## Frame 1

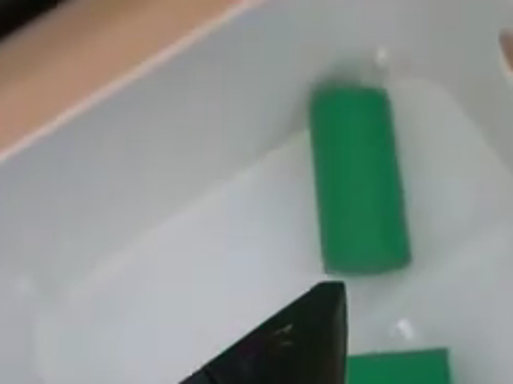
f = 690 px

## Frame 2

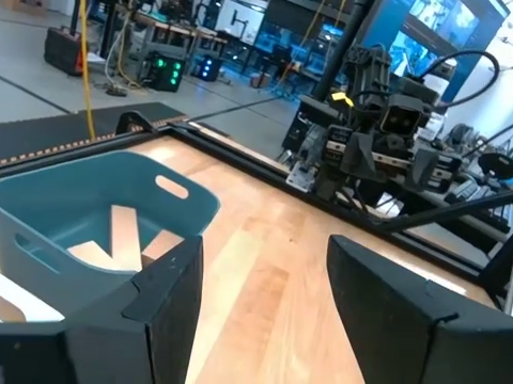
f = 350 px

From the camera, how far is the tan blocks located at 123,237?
Approximately 36.9 cm.
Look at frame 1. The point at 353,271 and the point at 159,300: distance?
Approximately 7.1 cm.
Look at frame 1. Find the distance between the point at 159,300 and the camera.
Approximately 25.7 cm.
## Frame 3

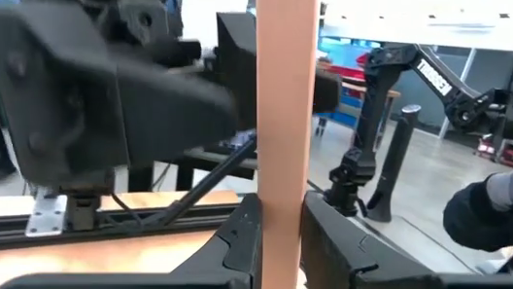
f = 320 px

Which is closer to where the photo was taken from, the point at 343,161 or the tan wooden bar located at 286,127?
The tan wooden bar located at 286,127.
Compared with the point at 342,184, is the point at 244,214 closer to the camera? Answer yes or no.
Yes.
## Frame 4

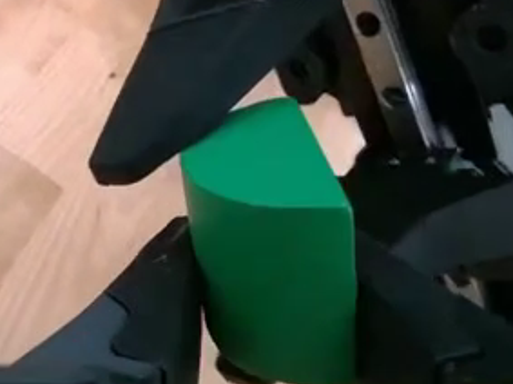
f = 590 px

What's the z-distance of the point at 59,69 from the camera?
Approximately 33.0 cm.
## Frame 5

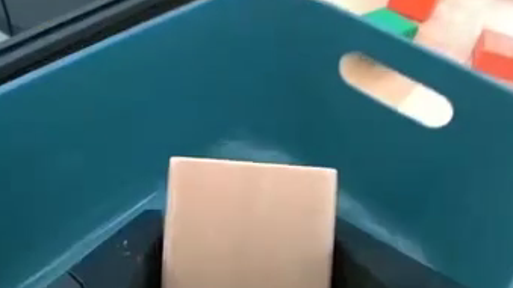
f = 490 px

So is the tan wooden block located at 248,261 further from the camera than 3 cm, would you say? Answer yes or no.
Yes.
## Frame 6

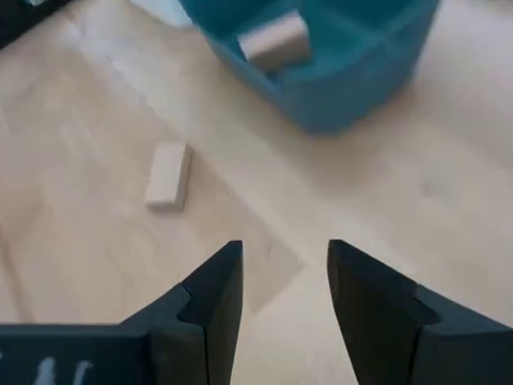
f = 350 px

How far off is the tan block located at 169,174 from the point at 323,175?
Approximately 12.4 cm.
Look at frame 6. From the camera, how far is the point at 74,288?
Approximately 26.2 cm.
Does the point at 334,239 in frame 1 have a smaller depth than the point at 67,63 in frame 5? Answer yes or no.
No.
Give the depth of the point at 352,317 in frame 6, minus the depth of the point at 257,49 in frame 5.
-13.6 cm.
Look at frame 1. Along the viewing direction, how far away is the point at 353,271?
Approximately 23.7 cm.
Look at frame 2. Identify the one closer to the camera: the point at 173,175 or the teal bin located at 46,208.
The teal bin located at 46,208.
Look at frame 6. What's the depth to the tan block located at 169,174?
Approximately 28.3 cm.
